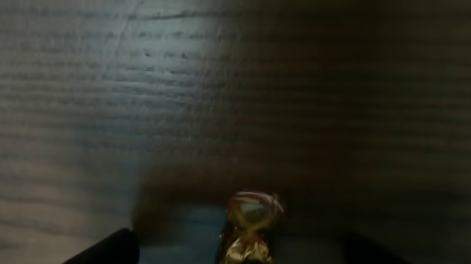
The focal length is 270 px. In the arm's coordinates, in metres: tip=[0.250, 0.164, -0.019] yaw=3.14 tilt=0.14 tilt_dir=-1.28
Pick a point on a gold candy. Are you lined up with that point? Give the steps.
Gold candy: pixel (246, 250)
Where the gripper would land: (244, 231)
Error right in the picture ≈ 0.001 m
Error up in the picture ≈ 0.003 m
Picture right, in the arm's axes = (cos(yaw), sin(yaw)) = (cos(3.14), sin(3.14)) = (-1.000, 0.002)
Picture up, in the arm's axes = (-sin(yaw), cos(yaw)) = (-0.002, -1.000)
Move = error right * picture right + error up * picture up = 0.001 * (-1.000, 0.002) + 0.003 * (-0.002, -1.000) = (-0.001, -0.003) m
Target = tip + move = (0.250, 0.164) + (-0.001, -0.003) = (0.249, 0.161) m
Length of the move = sqrt((-0.001)^2 + (-0.003)^2) = 0.003 m
Lined up (within 0.02 m)? 0.003 < 0.02, so yes
